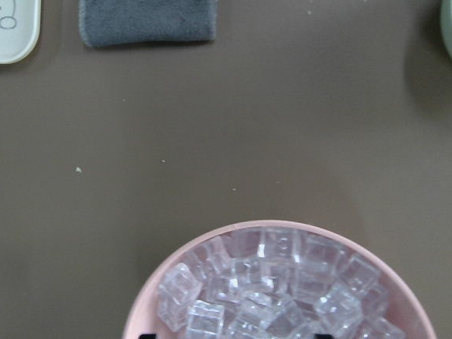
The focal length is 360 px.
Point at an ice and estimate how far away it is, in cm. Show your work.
Position in the image: (359, 274)
Edge pixels: (350, 287), (369, 262)
Size in pixels = √((369 - 350)² + (287 - 262)²) = 31 px
True size ≈ 2.3 cm
Depth = focal length × true size / size in pixels = 360 × 2.3 / 31 = 26.7 cm
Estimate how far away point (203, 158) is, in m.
0.335
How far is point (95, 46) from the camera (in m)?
0.347
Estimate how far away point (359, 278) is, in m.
0.260
